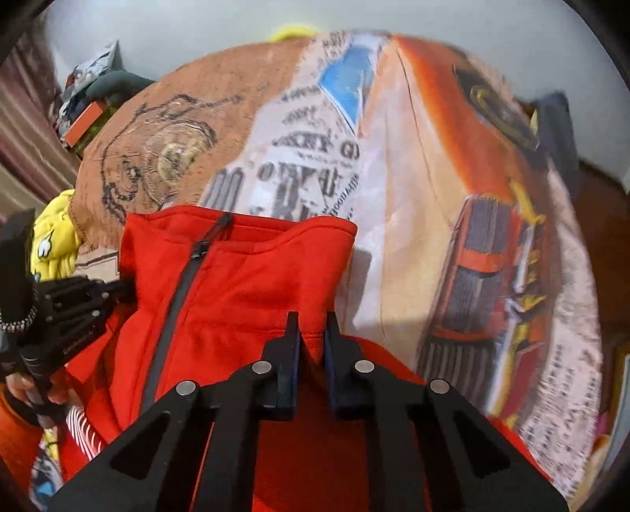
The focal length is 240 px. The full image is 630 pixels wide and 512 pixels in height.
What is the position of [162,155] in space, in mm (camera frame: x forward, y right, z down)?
(290, -216, -155)

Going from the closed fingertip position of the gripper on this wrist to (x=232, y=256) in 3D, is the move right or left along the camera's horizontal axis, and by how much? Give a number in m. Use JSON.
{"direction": "left", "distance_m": 0.047}

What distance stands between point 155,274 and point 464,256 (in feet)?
0.731

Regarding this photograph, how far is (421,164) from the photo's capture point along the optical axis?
0.178 metres

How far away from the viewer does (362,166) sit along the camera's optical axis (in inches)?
6.93

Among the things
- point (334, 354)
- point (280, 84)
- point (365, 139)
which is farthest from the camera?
point (280, 84)

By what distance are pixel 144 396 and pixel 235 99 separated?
0.364m

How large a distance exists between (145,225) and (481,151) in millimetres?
316

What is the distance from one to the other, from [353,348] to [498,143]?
0.258 meters

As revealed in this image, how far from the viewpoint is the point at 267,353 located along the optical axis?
8.8 centimetres

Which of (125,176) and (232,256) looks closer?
(232,256)

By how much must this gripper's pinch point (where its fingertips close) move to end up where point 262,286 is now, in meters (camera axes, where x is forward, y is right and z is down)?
(0.000, -0.026, -0.022)

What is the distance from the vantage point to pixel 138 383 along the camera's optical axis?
11.5 centimetres

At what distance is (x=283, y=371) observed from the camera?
0.079 m

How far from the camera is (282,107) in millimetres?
200

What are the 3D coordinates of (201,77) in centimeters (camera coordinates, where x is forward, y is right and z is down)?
(30.1, -18.4, -31.5)

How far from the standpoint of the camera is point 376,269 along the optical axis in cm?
16.4

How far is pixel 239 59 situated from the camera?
301mm

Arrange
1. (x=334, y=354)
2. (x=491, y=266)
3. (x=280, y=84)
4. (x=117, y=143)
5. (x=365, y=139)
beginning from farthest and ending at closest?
(x=117, y=143) → (x=280, y=84) → (x=365, y=139) → (x=491, y=266) → (x=334, y=354)

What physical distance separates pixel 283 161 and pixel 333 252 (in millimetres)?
97

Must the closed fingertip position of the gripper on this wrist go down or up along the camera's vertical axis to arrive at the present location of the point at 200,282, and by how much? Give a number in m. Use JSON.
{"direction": "up", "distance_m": 0.022}

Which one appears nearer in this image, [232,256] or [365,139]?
[232,256]

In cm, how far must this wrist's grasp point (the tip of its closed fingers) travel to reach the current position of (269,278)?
3.4

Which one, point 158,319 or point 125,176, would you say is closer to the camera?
point 158,319

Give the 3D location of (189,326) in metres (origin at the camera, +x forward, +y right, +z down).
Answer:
(0.127, -0.070, 0.039)

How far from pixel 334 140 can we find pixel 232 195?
0.304 ft

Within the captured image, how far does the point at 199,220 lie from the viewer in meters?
0.165
